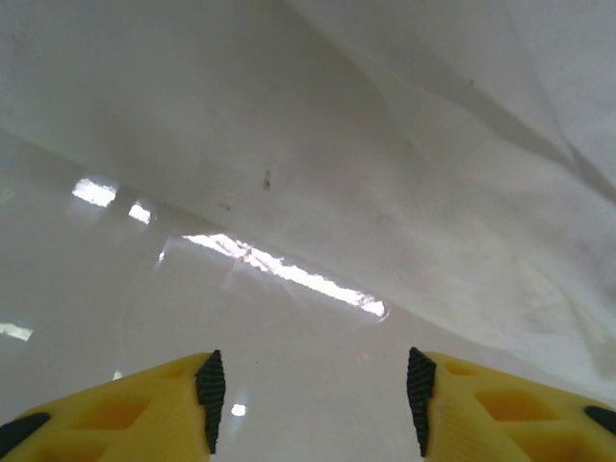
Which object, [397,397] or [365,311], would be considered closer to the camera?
[365,311]

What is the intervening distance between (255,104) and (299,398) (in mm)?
123

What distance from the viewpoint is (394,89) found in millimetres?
106

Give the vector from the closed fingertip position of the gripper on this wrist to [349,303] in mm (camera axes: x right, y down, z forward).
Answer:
(14, -8, 47)

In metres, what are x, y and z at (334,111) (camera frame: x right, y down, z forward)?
(0.007, -0.034, 0.107)

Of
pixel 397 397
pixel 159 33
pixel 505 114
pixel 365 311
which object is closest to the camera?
pixel 159 33

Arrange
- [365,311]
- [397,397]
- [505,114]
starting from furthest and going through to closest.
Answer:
[397,397], [365,311], [505,114]

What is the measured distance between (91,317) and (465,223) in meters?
0.132

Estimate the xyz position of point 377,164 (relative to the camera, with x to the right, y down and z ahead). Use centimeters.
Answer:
(2.1, -2.0, 11.6)

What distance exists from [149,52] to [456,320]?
142 mm

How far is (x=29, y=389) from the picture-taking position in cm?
13.8

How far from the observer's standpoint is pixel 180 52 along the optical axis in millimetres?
94

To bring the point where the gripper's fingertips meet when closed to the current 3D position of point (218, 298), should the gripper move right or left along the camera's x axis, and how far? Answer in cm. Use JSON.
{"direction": "left", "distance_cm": 3.3}

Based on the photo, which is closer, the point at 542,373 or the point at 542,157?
the point at 542,157

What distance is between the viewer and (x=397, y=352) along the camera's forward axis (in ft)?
0.518

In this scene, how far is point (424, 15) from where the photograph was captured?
0.324 feet

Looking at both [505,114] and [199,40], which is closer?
[199,40]

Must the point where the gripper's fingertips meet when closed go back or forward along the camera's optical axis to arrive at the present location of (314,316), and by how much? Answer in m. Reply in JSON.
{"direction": "forward", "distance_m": 0.048}

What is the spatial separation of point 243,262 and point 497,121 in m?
0.091

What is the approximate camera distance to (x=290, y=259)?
0.128m

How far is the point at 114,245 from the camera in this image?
0.116 metres

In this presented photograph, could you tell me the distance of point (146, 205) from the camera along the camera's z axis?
0.366ft

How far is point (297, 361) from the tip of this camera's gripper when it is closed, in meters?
0.061

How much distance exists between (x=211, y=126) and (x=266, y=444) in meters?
0.146

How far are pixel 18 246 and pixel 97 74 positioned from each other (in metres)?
0.058

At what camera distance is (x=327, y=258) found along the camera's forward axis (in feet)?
0.426

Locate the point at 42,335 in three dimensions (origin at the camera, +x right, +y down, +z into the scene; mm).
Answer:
(-91, 36, 128)
